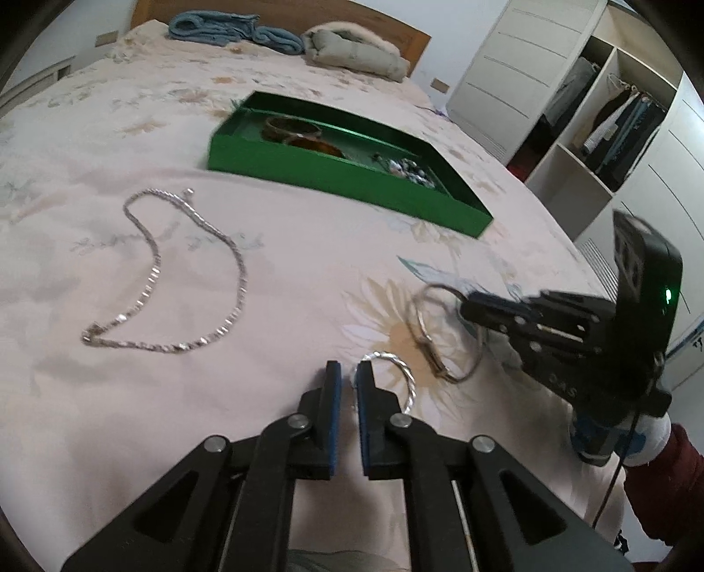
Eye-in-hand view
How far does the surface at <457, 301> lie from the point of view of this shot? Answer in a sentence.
The distance from the camera to the surface at <457, 301> is 20.3 cm.
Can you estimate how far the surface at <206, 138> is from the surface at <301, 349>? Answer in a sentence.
The distance from the surface at <301, 349> to the surface at <206, 138> is 24.4 cm.
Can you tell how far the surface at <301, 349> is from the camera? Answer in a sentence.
The depth of the surface at <301, 349> is 13.2 cm.
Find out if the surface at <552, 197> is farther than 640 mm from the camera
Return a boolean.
True
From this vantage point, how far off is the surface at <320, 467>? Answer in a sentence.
Looking through the camera, the surface at <320, 467> is about 6.5 cm away.
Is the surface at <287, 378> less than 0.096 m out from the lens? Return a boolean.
False
